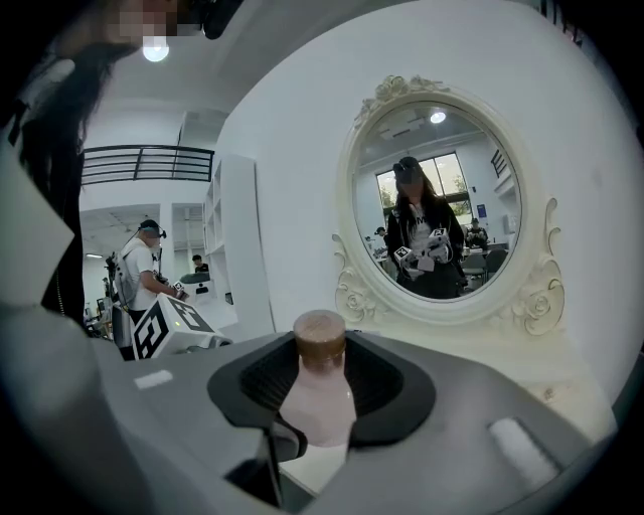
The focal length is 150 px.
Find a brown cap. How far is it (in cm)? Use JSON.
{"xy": [320, 337], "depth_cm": 7.4}
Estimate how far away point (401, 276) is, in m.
0.40
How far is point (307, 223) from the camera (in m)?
0.67
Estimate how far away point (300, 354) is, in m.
0.08
